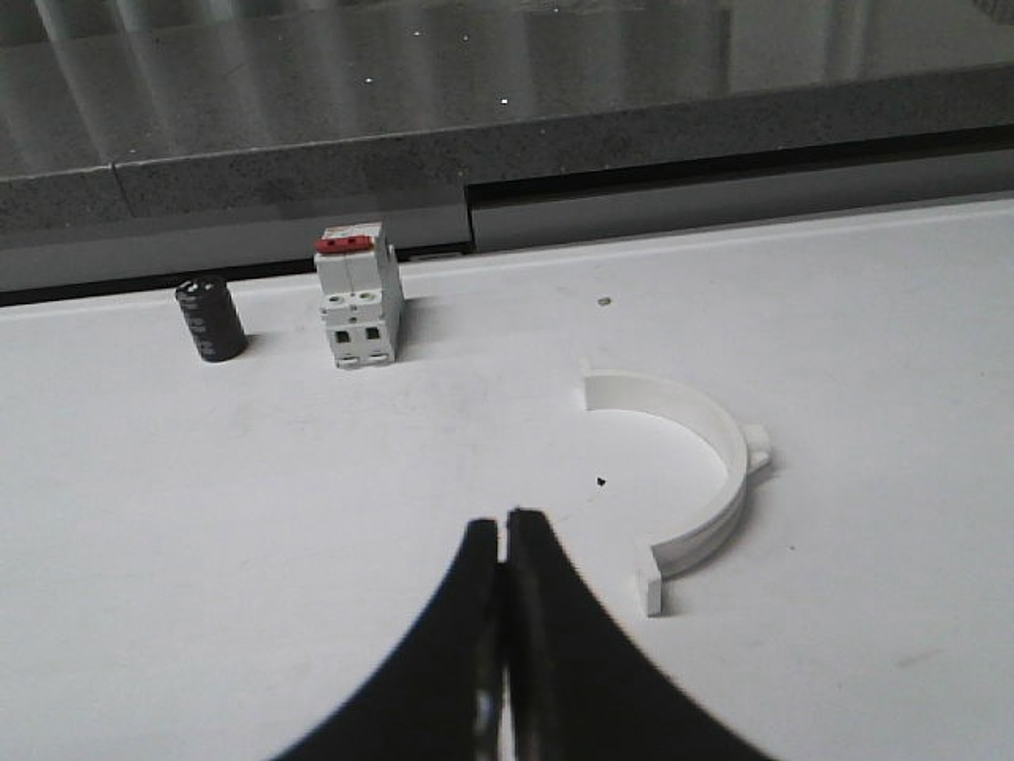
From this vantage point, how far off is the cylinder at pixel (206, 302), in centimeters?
46.4 centimeters
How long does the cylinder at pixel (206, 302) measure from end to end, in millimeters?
53 millimeters
